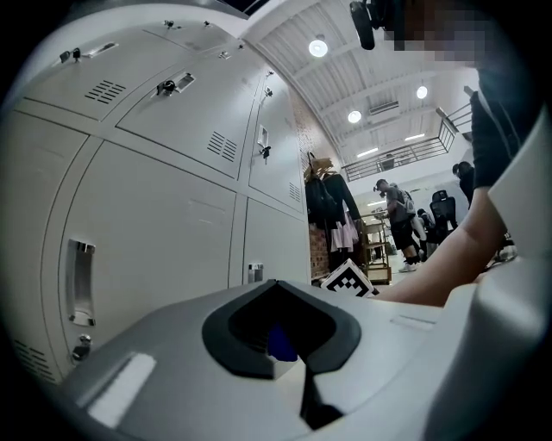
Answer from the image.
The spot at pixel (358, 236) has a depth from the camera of 1.6 meters.
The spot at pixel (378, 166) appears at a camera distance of 3.5 meters.
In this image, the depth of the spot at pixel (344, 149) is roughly 3.9 meters.
